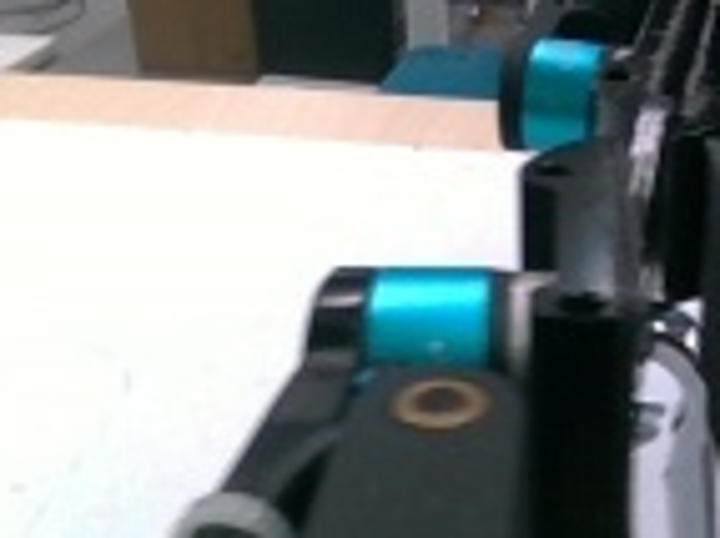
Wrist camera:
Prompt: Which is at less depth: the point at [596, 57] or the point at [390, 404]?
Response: The point at [390, 404].

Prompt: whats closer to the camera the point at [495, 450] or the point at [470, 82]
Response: The point at [495, 450].

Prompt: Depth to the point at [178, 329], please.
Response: 0.446 m.

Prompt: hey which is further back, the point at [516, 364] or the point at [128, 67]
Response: The point at [128, 67].

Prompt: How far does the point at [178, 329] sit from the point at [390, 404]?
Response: 0.382 m.

